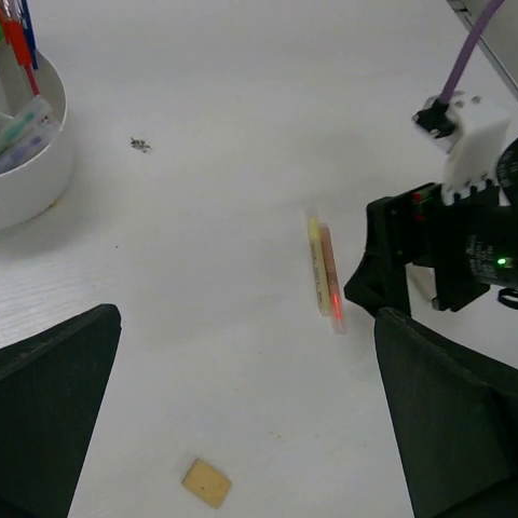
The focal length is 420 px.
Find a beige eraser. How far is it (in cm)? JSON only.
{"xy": [203, 480], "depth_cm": 32.3}
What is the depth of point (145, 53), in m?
0.48
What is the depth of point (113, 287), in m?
0.37
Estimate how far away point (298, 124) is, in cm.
51.2
